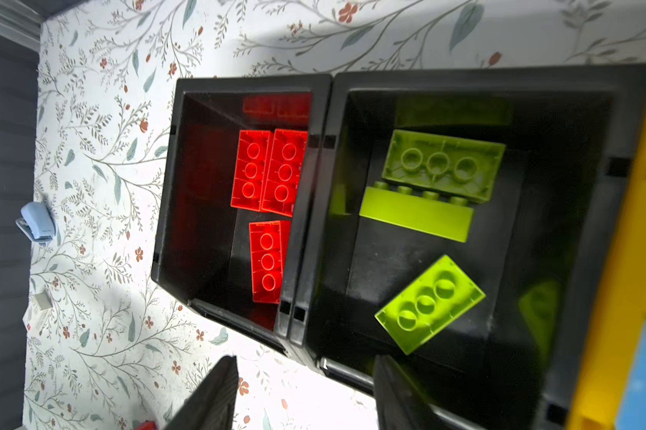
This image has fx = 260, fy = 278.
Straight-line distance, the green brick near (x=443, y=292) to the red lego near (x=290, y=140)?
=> Roughly 15.3 cm
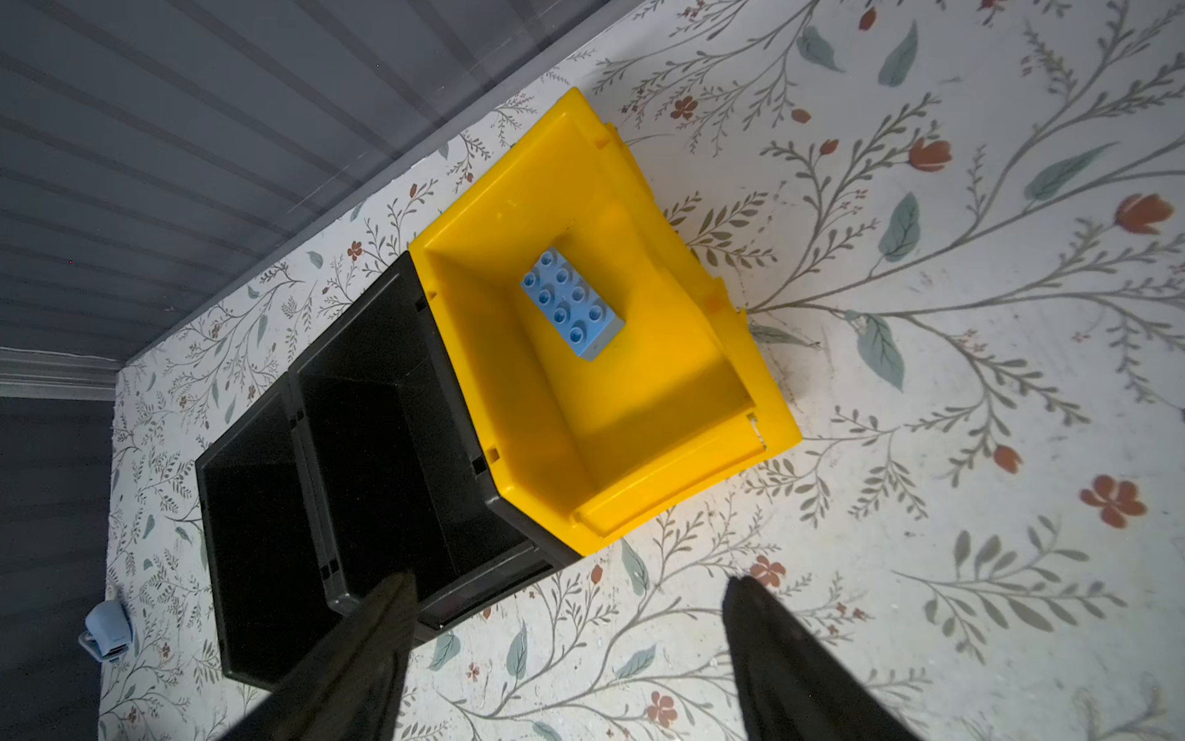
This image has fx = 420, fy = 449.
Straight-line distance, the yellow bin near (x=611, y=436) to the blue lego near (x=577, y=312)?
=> Roughly 7.1 cm
